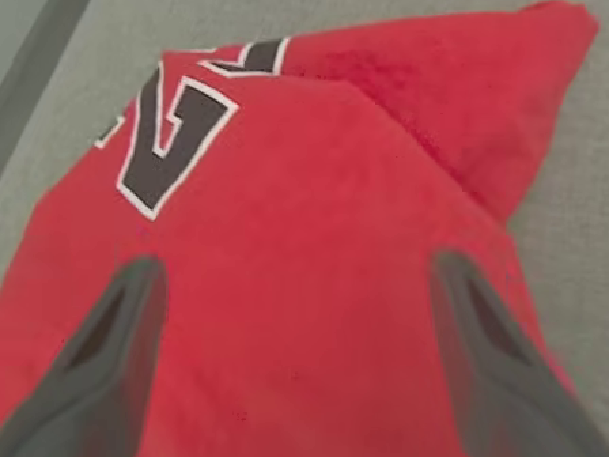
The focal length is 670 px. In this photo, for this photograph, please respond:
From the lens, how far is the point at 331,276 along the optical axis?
0.613 feet

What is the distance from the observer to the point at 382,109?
207 mm

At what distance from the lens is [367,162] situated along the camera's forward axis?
0.200 m

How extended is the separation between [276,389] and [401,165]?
0.075m

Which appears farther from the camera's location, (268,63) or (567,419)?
(268,63)

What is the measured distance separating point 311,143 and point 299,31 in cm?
10.7

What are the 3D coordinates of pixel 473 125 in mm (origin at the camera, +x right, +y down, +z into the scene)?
(56, -34, 219)

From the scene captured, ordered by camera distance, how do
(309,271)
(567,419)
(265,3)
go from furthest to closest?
(265,3), (309,271), (567,419)

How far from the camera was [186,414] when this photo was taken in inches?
7.52

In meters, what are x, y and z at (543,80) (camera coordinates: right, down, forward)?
(0.080, -0.049, 0.219)

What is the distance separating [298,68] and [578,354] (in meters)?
0.138

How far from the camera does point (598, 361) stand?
0.703 ft

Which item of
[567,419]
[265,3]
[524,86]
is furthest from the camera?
[265,3]

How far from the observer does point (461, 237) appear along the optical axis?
0.190 metres

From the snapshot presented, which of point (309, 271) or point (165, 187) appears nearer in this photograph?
point (309, 271)

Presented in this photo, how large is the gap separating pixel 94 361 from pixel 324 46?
0.605 ft

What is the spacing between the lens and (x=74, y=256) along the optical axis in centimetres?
23.4

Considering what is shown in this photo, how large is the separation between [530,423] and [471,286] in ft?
0.080

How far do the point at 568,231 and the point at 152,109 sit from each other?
154 mm

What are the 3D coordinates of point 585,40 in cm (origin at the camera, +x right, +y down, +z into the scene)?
(9.6, -6.4, 22.3)

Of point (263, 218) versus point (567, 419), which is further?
point (263, 218)

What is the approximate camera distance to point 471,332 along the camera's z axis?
0.277 ft

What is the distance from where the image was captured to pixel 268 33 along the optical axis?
297 millimetres
